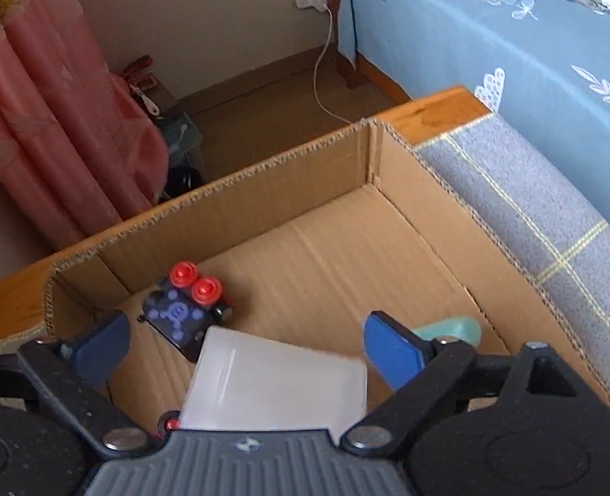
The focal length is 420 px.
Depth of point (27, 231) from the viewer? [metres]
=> 0.543 m
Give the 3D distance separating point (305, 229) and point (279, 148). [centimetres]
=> 88.2 cm
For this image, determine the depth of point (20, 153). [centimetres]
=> 43.0 cm
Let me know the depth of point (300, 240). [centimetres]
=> 30.5 cm
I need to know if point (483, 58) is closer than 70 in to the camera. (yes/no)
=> Yes
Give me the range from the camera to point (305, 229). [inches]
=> 12.2 in
